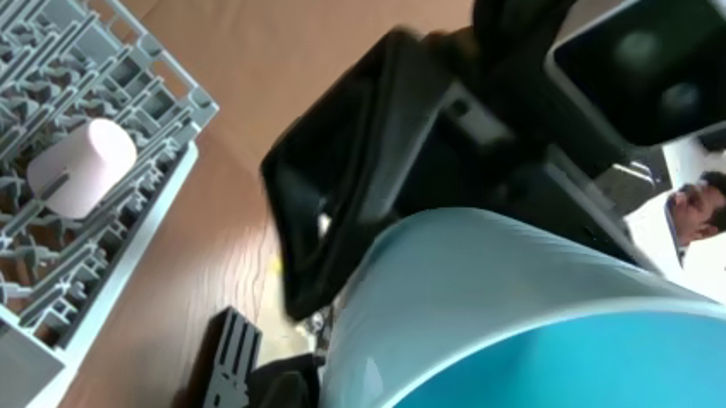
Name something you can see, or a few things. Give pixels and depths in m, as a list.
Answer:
- small pale cup [83,167]: 0.503 m

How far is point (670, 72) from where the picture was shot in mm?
145

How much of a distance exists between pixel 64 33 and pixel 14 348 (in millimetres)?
422

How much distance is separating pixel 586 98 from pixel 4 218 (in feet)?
1.659

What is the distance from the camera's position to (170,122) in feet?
2.473

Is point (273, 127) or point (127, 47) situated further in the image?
point (273, 127)

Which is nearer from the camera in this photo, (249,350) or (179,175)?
(249,350)

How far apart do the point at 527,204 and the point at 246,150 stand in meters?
0.843

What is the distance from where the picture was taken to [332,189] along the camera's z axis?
16.2cm

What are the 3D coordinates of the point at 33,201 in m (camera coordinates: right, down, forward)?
(-0.287, -0.002, 0.463)

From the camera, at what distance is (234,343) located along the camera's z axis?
661 mm

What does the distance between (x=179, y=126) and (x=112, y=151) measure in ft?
0.855

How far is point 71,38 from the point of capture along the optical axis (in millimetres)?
645

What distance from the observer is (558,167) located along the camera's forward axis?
17.2cm

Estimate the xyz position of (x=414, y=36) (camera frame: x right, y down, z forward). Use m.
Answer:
(0.013, -0.044, 0.148)

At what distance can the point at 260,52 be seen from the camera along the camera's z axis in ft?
2.919

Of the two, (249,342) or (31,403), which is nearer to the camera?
(31,403)

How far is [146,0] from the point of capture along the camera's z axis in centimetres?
84.6
